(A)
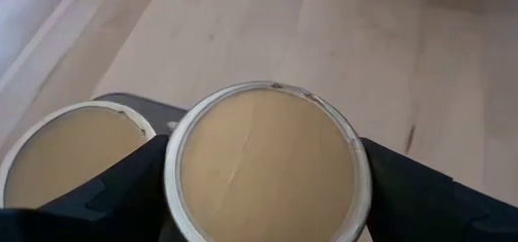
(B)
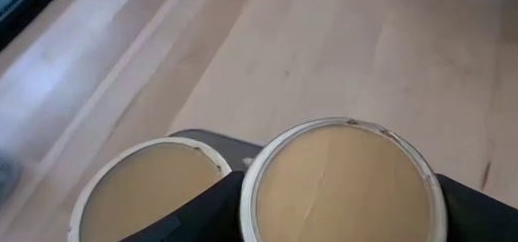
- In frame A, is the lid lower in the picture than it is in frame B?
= no
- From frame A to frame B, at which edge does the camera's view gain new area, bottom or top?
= top
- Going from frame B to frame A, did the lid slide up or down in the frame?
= up
